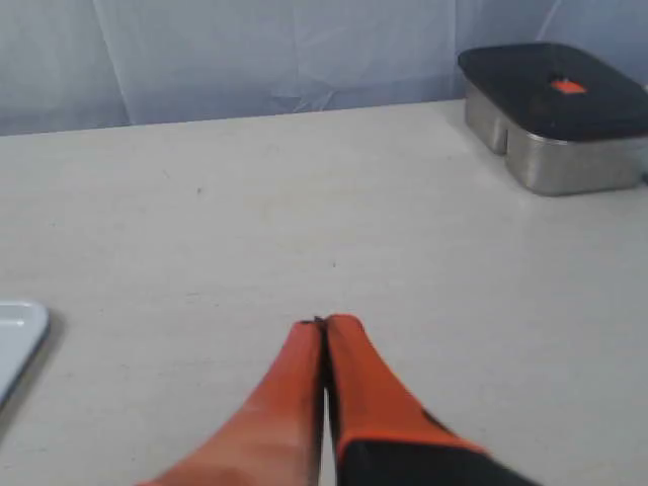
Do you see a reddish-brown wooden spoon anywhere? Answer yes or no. no
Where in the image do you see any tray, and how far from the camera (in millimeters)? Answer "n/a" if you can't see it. [15, 335], 363 millimetres
